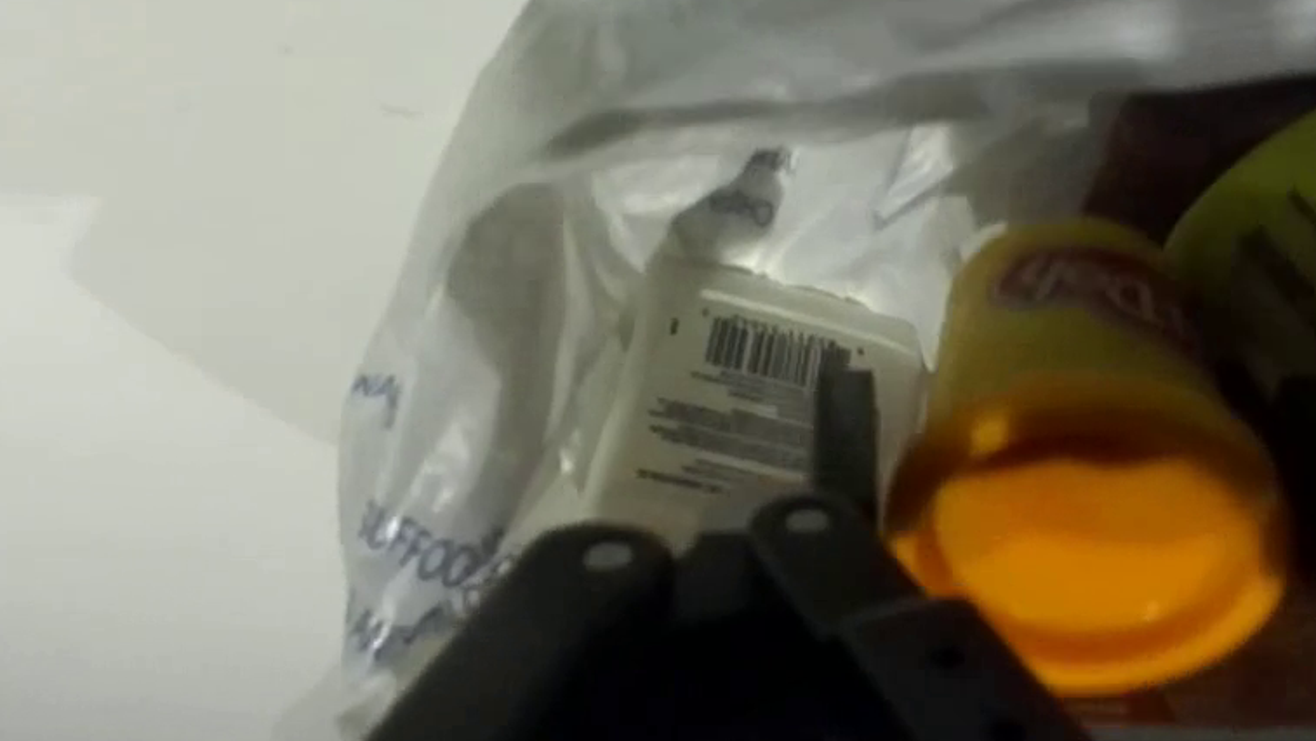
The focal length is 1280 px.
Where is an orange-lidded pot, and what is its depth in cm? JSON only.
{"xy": [1085, 494], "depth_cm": 14.9}
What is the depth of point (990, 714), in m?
0.089
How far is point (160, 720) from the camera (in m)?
0.431
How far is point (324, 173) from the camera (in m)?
0.248
